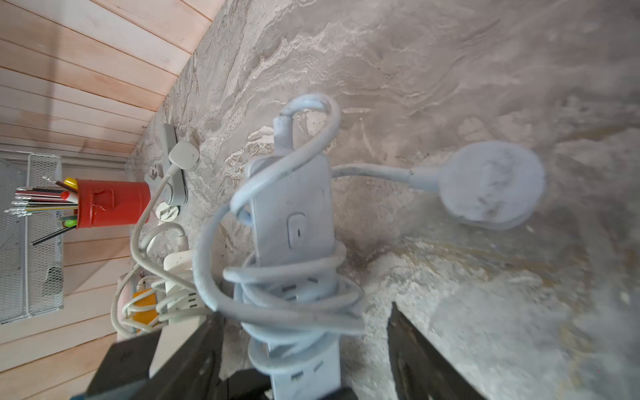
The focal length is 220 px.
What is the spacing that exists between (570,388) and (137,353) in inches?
8.33

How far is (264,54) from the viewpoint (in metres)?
0.24

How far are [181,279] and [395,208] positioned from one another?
0.780 ft

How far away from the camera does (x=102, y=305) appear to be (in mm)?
604

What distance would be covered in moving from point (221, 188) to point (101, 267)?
0.58m

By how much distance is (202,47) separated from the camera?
340 mm

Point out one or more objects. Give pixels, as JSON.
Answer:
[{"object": "round plug", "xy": [491, 184]}]

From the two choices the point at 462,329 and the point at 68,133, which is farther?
the point at 68,133

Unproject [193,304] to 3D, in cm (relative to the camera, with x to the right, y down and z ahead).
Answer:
(-13.5, 11.9, 26.6)

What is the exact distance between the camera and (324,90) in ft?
0.63

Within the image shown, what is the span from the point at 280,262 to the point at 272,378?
68 millimetres

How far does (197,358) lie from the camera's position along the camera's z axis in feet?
0.24

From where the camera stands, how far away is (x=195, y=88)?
357mm

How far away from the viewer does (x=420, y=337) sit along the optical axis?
7.5 cm

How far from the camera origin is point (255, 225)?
10.6 cm

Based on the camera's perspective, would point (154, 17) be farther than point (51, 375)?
No

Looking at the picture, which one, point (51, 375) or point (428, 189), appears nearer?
point (428, 189)

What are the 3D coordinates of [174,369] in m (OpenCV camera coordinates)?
(-0.039, 0.047, 0.065)
